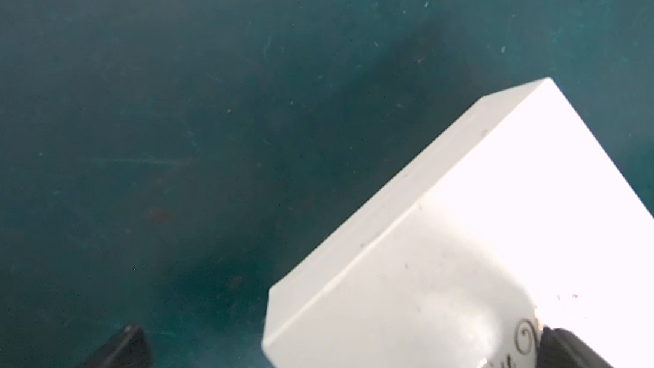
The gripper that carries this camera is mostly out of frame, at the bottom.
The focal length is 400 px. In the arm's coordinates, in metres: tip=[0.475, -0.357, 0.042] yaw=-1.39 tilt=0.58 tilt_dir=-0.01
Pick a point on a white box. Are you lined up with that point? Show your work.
White box: pixel (508, 238)
Spot straight below the gripper: (346, 356)
Offset right in the image ≈ 0.035 m
Offset up in the image ≈ 0.026 m
Image right, in the arm's axes = (cos(yaw), sin(yaw)) = (cos(-1.39), sin(-1.39)) = (0.180, -0.984)
Image up, in the arm's axes = (-sin(yaw), cos(yaw)) = (0.984, 0.180)
Move = offset right * image right + offset up * image up = 0.035 * (0.180, -0.984) + 0.026 * (0.984, 0.180) = (0.032, -0.030) m
Goal = tip + move = (0.475, -0.357) + (0.032, -0.030) = (0.507, -0.387) m
Length of the move = sqrt(0.032^2 + (-0.030)^2) = 0.044 m
Lined up (within 0.02 m)? 0.044 >= 0.02, so no
